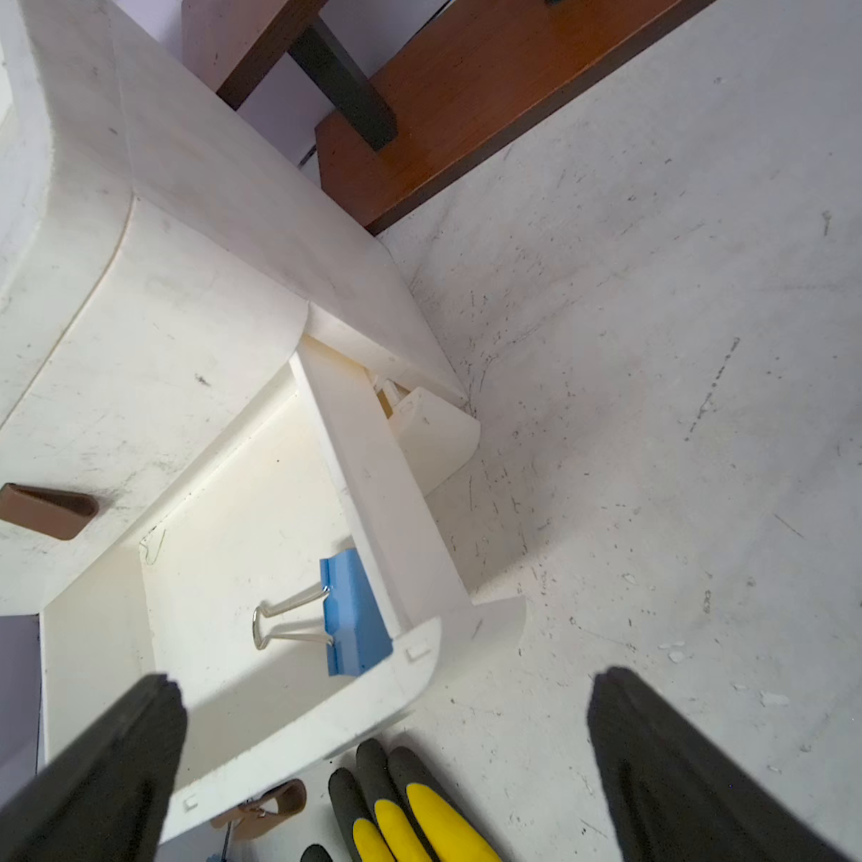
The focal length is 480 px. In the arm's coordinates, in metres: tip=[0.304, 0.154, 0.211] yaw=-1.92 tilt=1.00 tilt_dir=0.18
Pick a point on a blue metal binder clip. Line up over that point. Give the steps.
Blue metal binder clip: at (357, 641)
Going straight down, the gripper lands at: (627, 645)
Offset right in the image ≈ -0.087 m
Offset up in the image ≈ 0.002 m
Image right, in the arm's axes = (cos(yaw), sin(yaw)) = (cos(-1.92), sin(-1.92)) = (-0.342, -0.940)
Image up, in the arm's axes = (-sin(yaw), cos(yaw)) = (0.940, -0.342)
Move = offset right × image right + offset up × image up = -0.087 × (-0.342, -0.940) + 0.002 × (0.940, -0.342) = (0.032, 0.081) m
Target = tip + move = (0.304, 0.154) + (0.032, 0.081) = (0.336, 0.235) m
Length of the move = √(0.032² + 0.081²) = 0.087 m
Lined up to begin with (within 0.02 m)? 0.087 ≥ 0.02, so no
